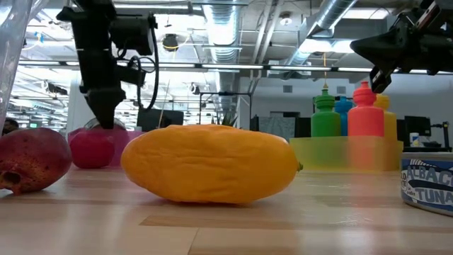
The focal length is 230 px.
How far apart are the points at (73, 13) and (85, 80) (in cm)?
11.1
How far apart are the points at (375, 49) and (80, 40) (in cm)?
49.8
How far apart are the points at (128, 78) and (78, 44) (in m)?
0.095
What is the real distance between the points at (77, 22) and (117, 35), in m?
0.064
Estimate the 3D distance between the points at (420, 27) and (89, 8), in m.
0.544
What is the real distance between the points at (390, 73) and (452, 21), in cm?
11.7
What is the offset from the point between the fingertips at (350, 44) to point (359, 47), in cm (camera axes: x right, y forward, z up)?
0.9, -1.1, -0.8
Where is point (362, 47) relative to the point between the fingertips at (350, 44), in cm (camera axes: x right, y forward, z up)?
1.3, -1.4, -0.9
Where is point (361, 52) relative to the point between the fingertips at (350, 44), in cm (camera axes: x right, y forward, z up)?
1.5, -0.6, -1.4
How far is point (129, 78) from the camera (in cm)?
44.6
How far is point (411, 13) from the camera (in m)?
0.404
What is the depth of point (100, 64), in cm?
40.9
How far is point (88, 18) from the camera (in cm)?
38.6
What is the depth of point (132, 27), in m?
0.395
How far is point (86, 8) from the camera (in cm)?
40.9
